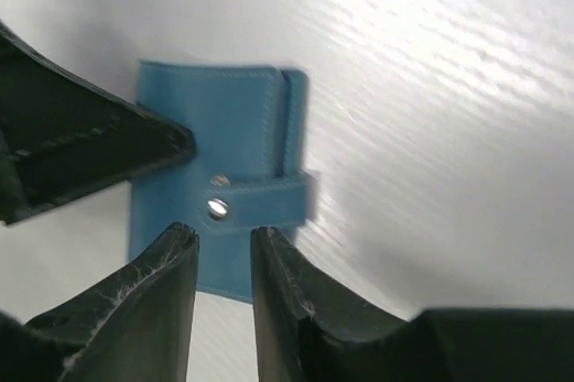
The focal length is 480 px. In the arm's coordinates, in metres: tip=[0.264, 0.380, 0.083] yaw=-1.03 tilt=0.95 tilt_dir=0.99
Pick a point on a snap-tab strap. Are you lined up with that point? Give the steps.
Snap-tab strap: at (251, 203)
Spot straight below the gripper: (299, 212)
Error right in the image: about -0.018 m
Error up in the image: about 0.004 m
Image right, in the arm's axes = (cos(yaw), sin(yaw)) = (cos(-1.03), sin(-1.03)) = (0.515, -0.857)
Image up, in the arm's axes = (-sin(yaw), cos(yaw)) = (0.857, 0.515)
Move = error right * image right + error up * image up = -0.018 * (0.515, -0.857) + 0.004 * (0.857, 0.515) = (-0.006, 0.017) m
Goal = tip + move = (0.264, 0.380) + (-0.006, 0.017) = (0.258, 0.397) m
Length of the move = sqrt((-0.006)^2 + 0.017^2) = 0.018 m
Lined up (within 0.02 m)? 0.018 < 0.02, so yes
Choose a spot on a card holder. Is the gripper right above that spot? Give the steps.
Card holder: at (217, 122)
Spot straight below the gripper: (299, 212)
Error right in the image: about -0.037 m
Error up in the image: about 0.038 m
Image right, in the arm's axes = (cos(yaw), sin(yaw)) = (cos(-1.03), sin(-1.03)) = (0.515, -0.857)
Image up, in the arm's axes = (-sin(yaw), cos(yaw)) = (0.857, 0.515)
Move = error right * image right + error up * image up = -0.037 * (0.515, -0.857) + 0.038 * (0.857, 0.515) = (0.014, 0.051) m
Goal = tip + move = (0.264, 0.380) + (0.014, 0.051) = (0.278, 0.431) m
Length of the move = sqrt(0.014^2 + 0.051^2) = 0.053 m
Lined up (within 0.02 m)? 0.053 >= 0.02, so no
